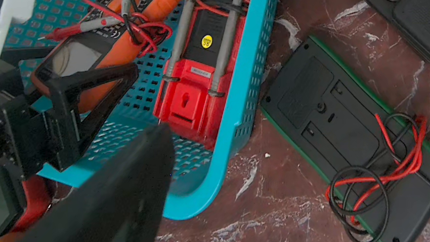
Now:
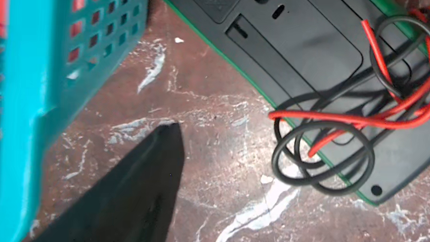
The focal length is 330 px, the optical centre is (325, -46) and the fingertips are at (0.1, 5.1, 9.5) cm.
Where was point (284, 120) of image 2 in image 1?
[336, 188]
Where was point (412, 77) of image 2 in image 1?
[407, 151]
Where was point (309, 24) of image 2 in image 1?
[348, 123]
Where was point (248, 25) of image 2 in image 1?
[314, 128]
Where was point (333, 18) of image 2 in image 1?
[362, 119]
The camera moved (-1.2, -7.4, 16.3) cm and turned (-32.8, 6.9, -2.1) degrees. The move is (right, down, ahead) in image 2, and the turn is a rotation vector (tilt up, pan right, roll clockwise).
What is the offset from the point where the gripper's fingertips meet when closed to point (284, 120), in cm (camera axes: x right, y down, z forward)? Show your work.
Same point in image 1: (336, 188)
Lens distortion: small
With the camera's turn undone = (336, 188) rotated by (32.8, -6.9, 2.1) degrees = (293, -32)
Parallax in y = -32 - 120 = -152 px
Pixels from centre = -32 - (-46) = 14 px
Depth = (focal length * move down - pixels from centre * move ahead) / parallax = (330 * (-7.4) - 14 * 16.3) / (-152) = (-2442 - 228.2) / (-152) = -2670.2 / (-152) = 17.6 cm
Right of the camera ≈ -2.2 cm
Down from the camera ≈ 8.3 cm
Offset = (right, down, depth) - fingertips = (-2.2, 8.3, 17.6) - (0.1, 5.1, 9.5) = (-2.3, 3.2, 8.1) cm
Between the fingers? no
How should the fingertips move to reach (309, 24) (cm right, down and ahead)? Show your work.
Same point in image 1: (348, 123)
Lens distortion: small, but non-square pixels can throw off triangulation
Depth ≈ 16.5 cm
Right of the camera ≈ -0.8 cm
Down from the camera ≈ 3.3 cm
Offset = (right, down, depth) - fingertips = (-0.8, 3.3, 16.5) - (0.1, 5.1, 9.5) = (-0.9, -1.8, 7.0) cm
Between the fingers? no
